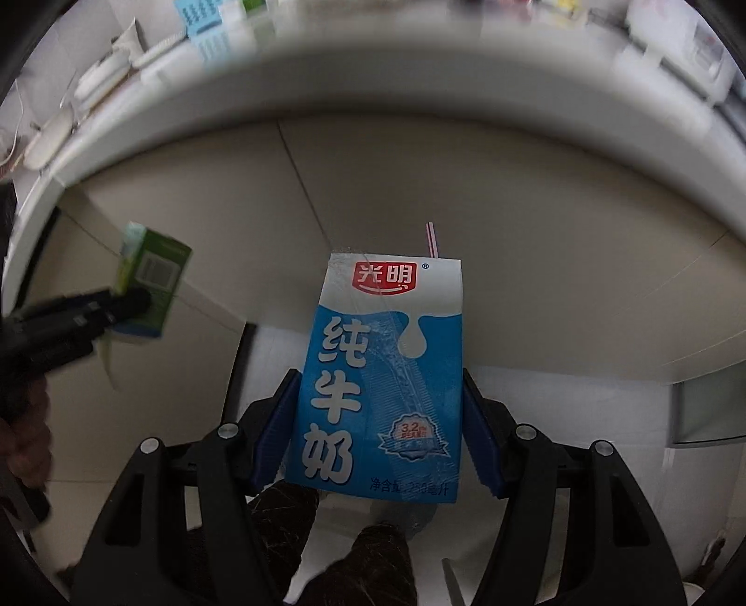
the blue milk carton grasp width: 6.0 cm.
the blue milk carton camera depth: 10.2 cm.
